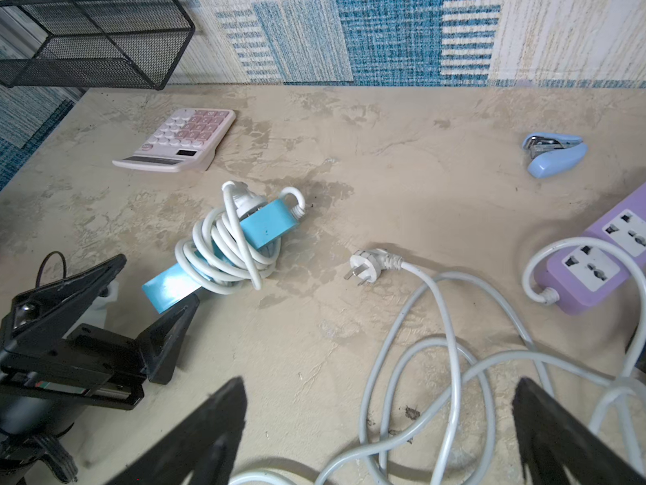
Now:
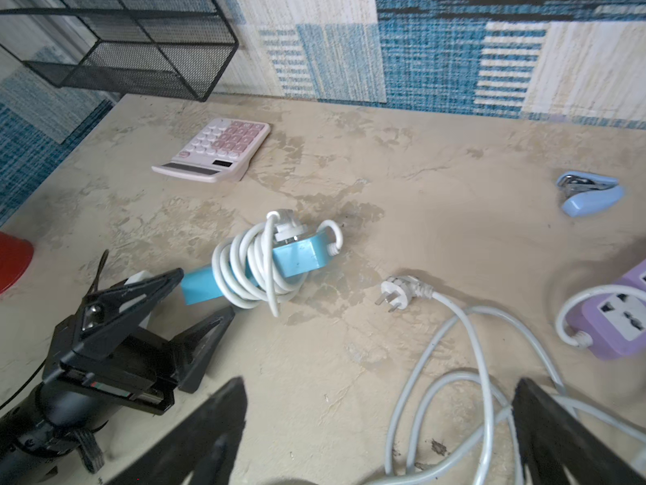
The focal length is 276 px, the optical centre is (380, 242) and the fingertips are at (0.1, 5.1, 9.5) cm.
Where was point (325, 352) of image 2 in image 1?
[297, 332]
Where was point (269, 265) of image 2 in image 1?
[241, 241]
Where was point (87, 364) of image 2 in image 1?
[27, 363]
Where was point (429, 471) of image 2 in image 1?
[401, 435]
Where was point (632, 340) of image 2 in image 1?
[596, 291]
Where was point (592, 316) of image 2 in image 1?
[557, 271]
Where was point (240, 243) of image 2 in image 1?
[201, 224]
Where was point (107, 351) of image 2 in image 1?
[46, 347]
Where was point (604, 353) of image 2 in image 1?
[570, 306]
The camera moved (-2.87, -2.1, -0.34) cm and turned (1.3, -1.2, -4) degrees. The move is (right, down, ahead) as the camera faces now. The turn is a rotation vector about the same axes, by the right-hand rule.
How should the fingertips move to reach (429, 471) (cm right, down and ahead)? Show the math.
Same point in image 1: (401, 435)
Lens distortion: small
Corrected for the turn = (401, 435) rotated by (-1.3, 1.2, 4) degrees = (393, 446)
Disparity in x = 393 - 429 = -36 px
Pixels from centre = 393 - 380 = 13 px
Depth = (focal length * move right - pixels from centre * move ahead) / disparity = (276 * (-2.87) - 13 * (-0.34)) / (-36) = (-792.12 - (-4.42)) / (-36) = -787.7 / (-36) = 21.9 cm
Right of the camera: about 3.9 cm
Down from the camera: about 17.0 cm
From the fingertips = (right, down, depth) - fingertips = (3.9, 17.0, 21.9) - (0.1, 5.1, 9.5) = (3.8, 11.9, 12.4) cm
Between the fingers? no
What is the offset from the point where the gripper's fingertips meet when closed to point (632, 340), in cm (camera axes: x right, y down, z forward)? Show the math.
Same point in image 1: (596, 291)
Lens distortion: small
Corrected for the turn = (596, 291) rotated by (-1.3, 1.2, 4) degrees = (602, 314)
Disparity in x = 602 - 632 = -30 px
Pixels from centre = 602 - 380 = 222 px
Depth = (focal length * move right - pixels from centre * move ahead) / disparity = (276 * (-2.87) - 222 * (-0.34)) / (-30) = (-792.12 - (-75.48)) / (-30) = -716.64 / (-30) = 23.9 cm
Right of the camera: about 21.9 cm
Down from the camera: about 8.0 cm
From the fingertips = (right, down, depth) - fingertips = (21.9, 8.0, 23.9) - (0.1, 5.1, 9.5) = (21.8, 2.9, 14.4) cm
Between the fingers? no
